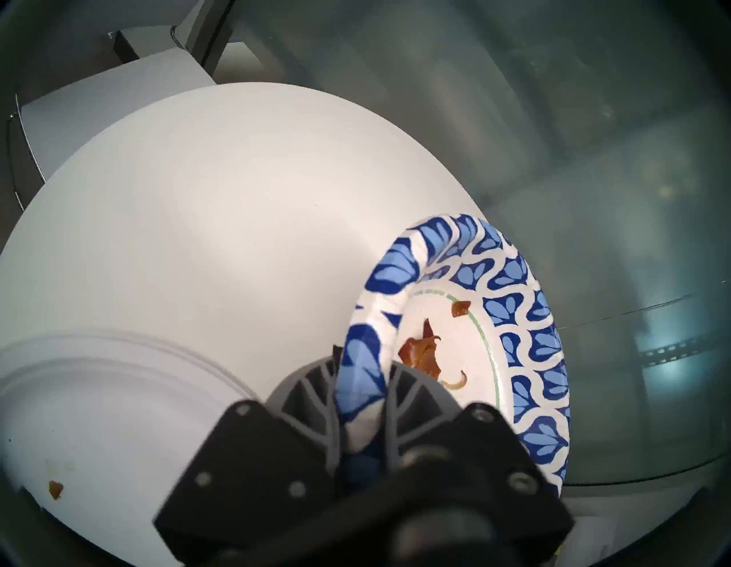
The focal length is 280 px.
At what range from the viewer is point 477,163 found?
2.174 ft

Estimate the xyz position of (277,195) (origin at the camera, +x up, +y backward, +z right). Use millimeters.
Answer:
(88, -276, -87)

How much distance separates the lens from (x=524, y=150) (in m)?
0.593

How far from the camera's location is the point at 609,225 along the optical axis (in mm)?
583

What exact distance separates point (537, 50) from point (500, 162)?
0.845ft

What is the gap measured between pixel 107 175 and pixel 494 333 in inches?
12.27

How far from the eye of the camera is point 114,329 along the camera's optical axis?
157 mm

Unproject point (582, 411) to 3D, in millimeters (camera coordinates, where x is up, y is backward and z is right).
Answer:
(-521, -969, 881)

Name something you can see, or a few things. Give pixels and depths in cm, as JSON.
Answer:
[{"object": "blue-patterned plate", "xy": [518, 339], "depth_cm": 18.4}, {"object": "table", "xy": [222, 222], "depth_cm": 23.0}]

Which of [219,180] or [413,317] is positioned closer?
[413,317]

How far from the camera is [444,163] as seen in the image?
0.703 m

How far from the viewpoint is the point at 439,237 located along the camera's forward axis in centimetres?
12.5

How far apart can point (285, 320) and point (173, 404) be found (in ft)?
0.347

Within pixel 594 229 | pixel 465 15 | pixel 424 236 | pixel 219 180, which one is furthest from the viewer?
pixel 594 229

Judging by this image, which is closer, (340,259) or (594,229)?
(340,259)

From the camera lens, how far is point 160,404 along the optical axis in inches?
6.30

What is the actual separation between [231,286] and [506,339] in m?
0.212

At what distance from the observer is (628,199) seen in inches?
20.75
